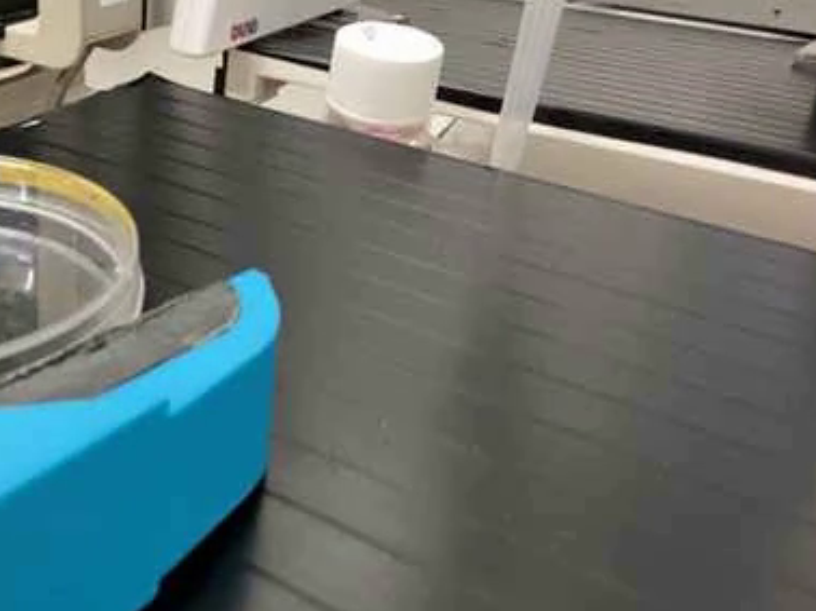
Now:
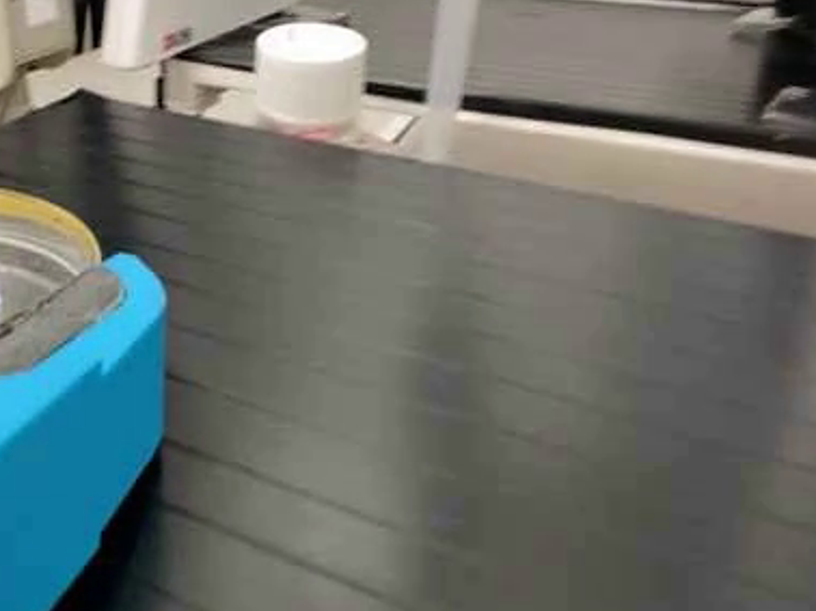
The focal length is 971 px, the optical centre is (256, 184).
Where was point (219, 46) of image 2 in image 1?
[281, 40]
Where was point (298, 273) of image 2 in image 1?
[382, 271]
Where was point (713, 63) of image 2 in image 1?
[776, 92]
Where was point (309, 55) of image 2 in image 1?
[391, 54]
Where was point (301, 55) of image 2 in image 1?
[382, 54]
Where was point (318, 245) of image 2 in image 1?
[399, 245]
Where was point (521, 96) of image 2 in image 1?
[589, 110]
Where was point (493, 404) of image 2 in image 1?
[593, 418]
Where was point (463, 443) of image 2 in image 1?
[566, 455]
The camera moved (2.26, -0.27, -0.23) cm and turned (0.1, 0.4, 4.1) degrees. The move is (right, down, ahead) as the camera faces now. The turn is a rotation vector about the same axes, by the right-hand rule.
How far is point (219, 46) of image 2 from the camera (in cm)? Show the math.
Same point in image 1: (281, 40)
Lens distortion: small
With the camera's turn undone = (281, 40) rotated by (-0.1, -0.4, -4.1) degrees = (264, 41)
Shift in x = 264 − 219 = 45 px
Pixels from centre = 264 − 256 = 8 px
Depth = (focal length × move right − pixels from centre × move ahead) ÷ shift = (971 × 2.26 − 8 × (-0.23)) ÷ 45 = (2194.46 − (-1.84)) ÷ 45 = 2196.3 ÷ 45 = 48.8 cm
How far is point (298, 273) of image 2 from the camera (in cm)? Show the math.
Same point in image 1: (382, 271)
Lens distortion: small
With the camera's turn undone = (382, 271) rotated by (-0.1, -0.4, -4.1) degrees = (381, 264)
Shift in x = 381 − 298 = 83 px
Pixels from centre = 381 − 256 = 125 px
Depth = (focal length × move right − pixels from centre × move ahead) ÷ shift = (971 × 2.26 − 125 × (-0.23)) ÷ 83 = (2194.46 − (-28.75)) ÷ 83 = 2223.21 ÷ 83 = 26.8 cm
